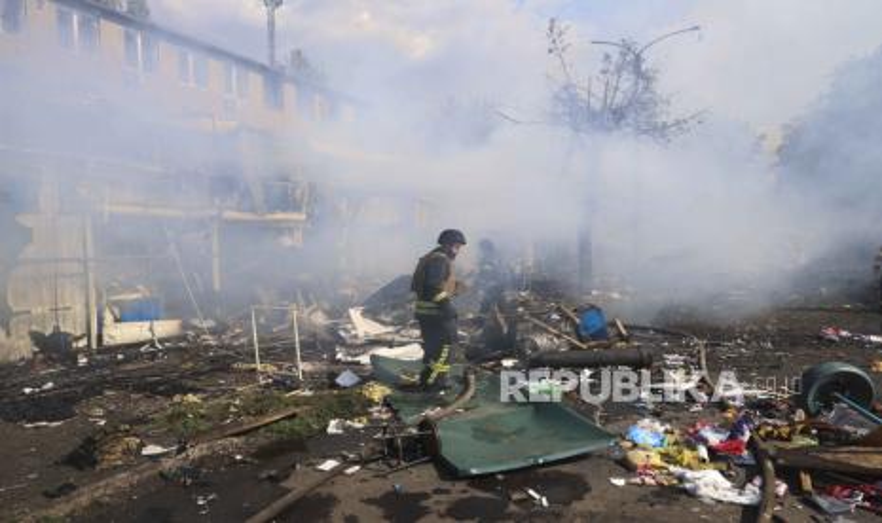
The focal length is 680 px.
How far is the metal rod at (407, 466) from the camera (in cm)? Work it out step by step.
Endpoints: (385, 472), (431, 458)
True size ≈ 35.8 cm
Apparent size = √((431 - 385)² + (472 - 458)²) = 48 px
Distance from the camera = focal length · true size / apparent size = 680 · 35.8 / 48 = 507.2 cm
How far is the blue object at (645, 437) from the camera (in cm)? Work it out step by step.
Endpoints: (626, 432), (664, 443)
True size ≈ 31.7 cm
Apparent size = √((664 - 626)² + (443 - 432)²) = 40 px
Distance from the camera = focal length · true size / apparent size = 680 · 31.7 / 40 = 538.9 cm
